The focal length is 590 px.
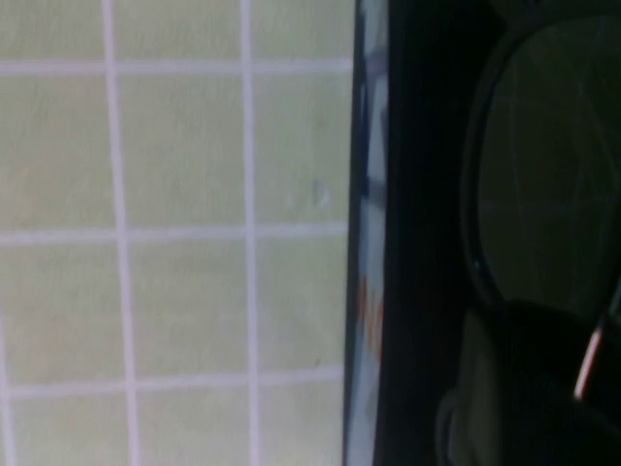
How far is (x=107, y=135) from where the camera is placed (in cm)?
17.9

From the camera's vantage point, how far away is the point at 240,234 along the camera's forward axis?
18.8cm

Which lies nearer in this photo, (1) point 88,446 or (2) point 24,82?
(2) point 24,82

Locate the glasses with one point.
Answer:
[543,165]

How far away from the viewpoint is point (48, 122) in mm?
177

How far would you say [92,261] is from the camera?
18.5cm

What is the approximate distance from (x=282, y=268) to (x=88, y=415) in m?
0.080

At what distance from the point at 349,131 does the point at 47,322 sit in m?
0.113

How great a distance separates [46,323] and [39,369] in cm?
1.6

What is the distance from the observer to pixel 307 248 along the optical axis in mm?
190

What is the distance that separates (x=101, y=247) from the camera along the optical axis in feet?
0.606

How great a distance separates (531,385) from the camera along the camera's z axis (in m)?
0.085

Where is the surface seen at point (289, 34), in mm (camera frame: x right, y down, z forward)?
(-6, -64, 178)

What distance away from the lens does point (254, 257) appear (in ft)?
0.621

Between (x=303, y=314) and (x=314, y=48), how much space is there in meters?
0.084

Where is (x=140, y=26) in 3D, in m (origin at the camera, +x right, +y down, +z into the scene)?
(-0.049, -0.064, 0.175)
